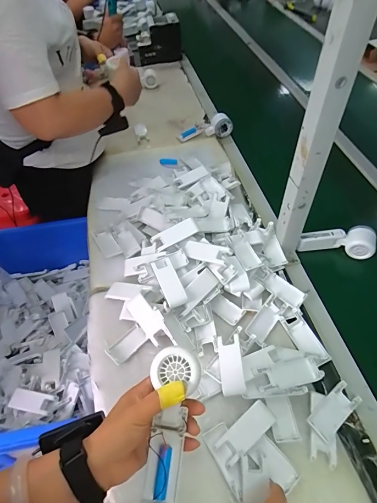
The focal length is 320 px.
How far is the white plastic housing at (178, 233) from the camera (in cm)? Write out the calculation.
Endpoints: (152, 243), (195, 221)
Physical size ≈ 10.0 cm
Apparent size = √((195 - 152)² + (243 - 221)²) = 48 px
Distance from the camera = focal length × physical size / apparent size = 320 × 10.0 / 48 = 66.7 cm
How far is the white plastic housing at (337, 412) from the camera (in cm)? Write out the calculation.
Endpoints: (346, 383), (312, 429)
Physical size ≈ 8.8 cm
Apparent size = √((346 - 312)² + (429 - 383)²) = 57 px
Distance from the camera = focal length × physical size / apparent size = 320 × 8.8 / 57 = 49.4 cm
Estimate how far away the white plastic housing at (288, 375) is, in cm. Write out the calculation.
Endpoints: (256, 388), (323, 372)
Physical size ≈ 11.4 cm
Apparent size = √((323 - 256)² + (388 - 372)²) = 69 px
Distance from the camera = focal length × physical size / apparent size = 320 × 11.4 / 69 = 52.9 cm
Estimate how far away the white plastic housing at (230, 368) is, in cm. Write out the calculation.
Endpoints: (234, 334), (242, 395)
Physical size ≈ 10.3 cm
Apparent size = √((242 - 234)² + (395 - 334)²) = 62 px
Distance from the camera = focal length × physical size / apparent size = 320 × 10.3 / 62 = 53.2 cm
